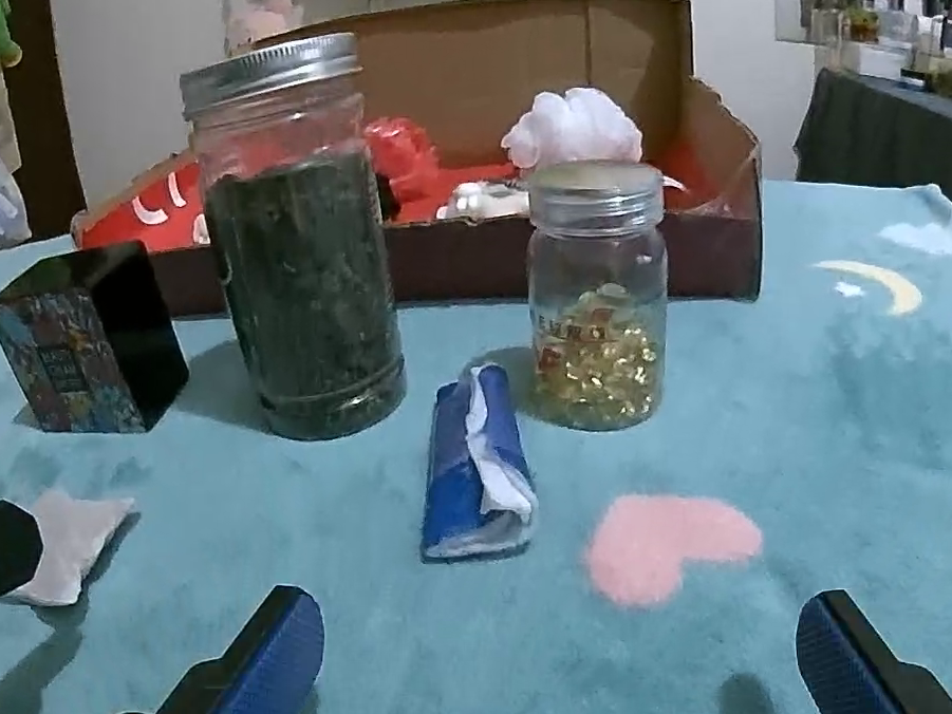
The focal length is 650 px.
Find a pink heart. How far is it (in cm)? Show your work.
Pixel: (640, 547)
Edge pixels: (585, 551), (759, 551)
Apparent span = 759 − 585 = 174 px
Actual span ≈ 4.5 cm
Distance = focal length × actual span ÷ apparent span = 650 × 4.5 ÷ 174 = 16.8 cm
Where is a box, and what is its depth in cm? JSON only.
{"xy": [464, 71], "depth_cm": 45.3}
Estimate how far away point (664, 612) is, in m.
0.147
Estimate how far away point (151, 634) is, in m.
0.141
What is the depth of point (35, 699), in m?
0.118
